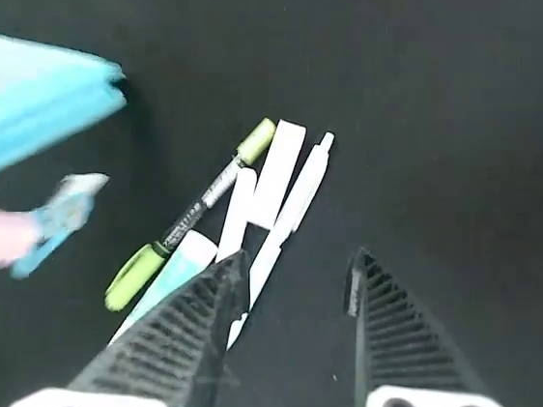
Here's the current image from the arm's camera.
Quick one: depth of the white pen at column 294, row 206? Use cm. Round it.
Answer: 26 centimetres.
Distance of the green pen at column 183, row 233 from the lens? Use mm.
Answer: 252 millimetres.
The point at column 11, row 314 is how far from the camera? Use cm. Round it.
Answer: 26 centimetres.
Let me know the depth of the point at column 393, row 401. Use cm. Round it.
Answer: 8 centimetres.
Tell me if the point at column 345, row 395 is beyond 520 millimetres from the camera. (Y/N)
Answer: N.
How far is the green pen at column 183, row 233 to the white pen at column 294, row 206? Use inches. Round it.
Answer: 3 inches.
